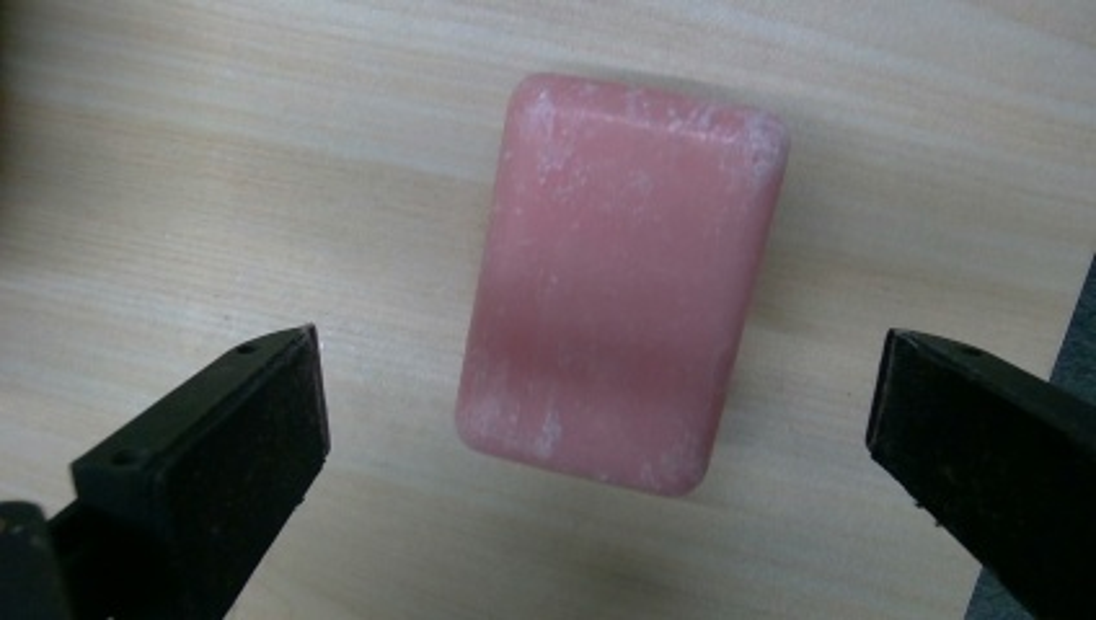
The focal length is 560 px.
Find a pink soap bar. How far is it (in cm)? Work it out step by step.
Location: (642, 169)
Endpoints: (579, 474), (655, 92)
Apparent span = sqrt((655 - 579)^2 + (474 - 92)^2) = 389 px
Actual span ≈ 7.3 cm
Depth = focal length * actual span / apparent span = 560 * 7.3 / 389 = 10.5 cm
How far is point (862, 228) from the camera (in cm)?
12.4
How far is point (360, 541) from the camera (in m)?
0.15
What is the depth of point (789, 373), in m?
0.13
